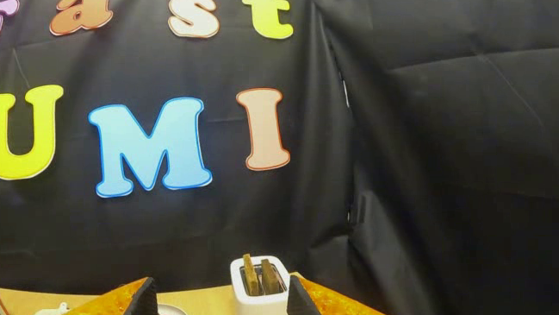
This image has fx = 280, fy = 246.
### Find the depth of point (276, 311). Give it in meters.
0.45 meters

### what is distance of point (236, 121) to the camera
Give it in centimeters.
88 centimeters

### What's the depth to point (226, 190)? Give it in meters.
0.86 meters

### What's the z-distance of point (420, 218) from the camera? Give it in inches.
30 inches

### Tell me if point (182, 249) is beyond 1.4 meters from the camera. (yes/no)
no

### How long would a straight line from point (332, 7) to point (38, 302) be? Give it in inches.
62 inches

